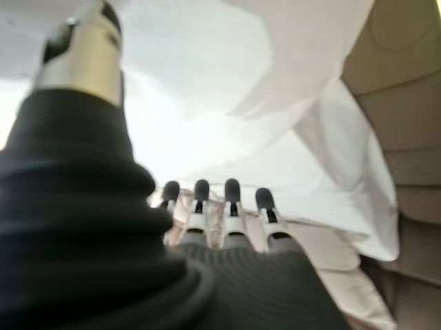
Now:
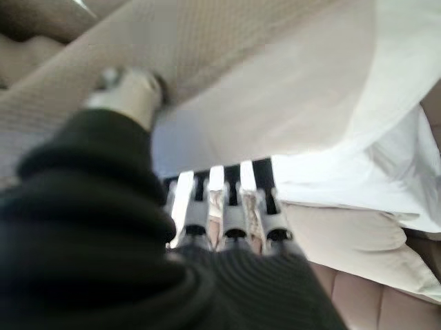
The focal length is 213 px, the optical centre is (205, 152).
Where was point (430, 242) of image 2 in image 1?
[382, 272]
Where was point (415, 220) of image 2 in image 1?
[366, 241]
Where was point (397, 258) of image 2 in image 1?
[348, 280]
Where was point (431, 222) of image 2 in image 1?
[381, 247]
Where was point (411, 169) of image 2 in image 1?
[360, 184]
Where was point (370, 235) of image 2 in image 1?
[324, 252]
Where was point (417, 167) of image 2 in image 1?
[367, 185]
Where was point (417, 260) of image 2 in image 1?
[368, 285]
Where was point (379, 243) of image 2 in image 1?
[332, 262]
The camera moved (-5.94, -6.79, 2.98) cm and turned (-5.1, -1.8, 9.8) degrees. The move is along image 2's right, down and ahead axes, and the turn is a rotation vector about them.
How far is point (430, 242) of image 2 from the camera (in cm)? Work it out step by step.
Same point in image 1: (382, 272)
Lens distortion: too large to triangulate
Depth by eye ≈ 68.5 cm
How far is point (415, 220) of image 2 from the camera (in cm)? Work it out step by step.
Same point in image 1: (366, 241)
Lens distortion: too large to triangulate
Depth by eye ≈ 58.8 cm
